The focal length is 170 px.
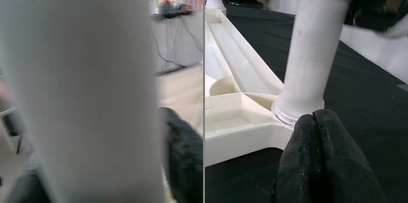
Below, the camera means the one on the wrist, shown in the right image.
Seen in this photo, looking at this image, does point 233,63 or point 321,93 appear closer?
point 321,93

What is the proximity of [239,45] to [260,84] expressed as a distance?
14.4 centimetres

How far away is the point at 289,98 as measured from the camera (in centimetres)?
15.1

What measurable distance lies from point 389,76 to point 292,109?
0.339 metres

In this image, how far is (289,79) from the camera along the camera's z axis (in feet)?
0.479

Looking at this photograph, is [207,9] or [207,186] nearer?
[207,186]

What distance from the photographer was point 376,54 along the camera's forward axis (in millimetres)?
500

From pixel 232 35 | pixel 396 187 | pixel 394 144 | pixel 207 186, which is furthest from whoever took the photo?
pixel 232 35

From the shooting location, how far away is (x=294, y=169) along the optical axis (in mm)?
58

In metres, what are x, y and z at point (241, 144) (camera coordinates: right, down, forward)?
(-0.056, 0.037, 0.146)

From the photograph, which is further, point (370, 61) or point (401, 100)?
point (370, 61)

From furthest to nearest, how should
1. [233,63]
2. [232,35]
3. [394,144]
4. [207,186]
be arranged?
1. [232,35]
2. [233,63]
3. [394,144]
4. [207,186]

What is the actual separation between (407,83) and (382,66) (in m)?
0.086

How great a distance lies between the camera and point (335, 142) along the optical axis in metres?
0.064

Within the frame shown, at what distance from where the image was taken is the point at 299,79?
140mm

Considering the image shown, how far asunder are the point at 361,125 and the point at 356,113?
0.026m

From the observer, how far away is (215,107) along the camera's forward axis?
0.529 feet

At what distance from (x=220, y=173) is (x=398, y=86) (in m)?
0.367

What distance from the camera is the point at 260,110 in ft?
0.540

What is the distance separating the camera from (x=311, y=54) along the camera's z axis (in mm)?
129

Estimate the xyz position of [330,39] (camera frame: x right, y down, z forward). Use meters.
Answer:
(0.017, -0.044, 0.125)

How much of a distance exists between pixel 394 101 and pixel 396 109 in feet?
0.093

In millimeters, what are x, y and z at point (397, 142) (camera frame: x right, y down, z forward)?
(116, 52, 222)
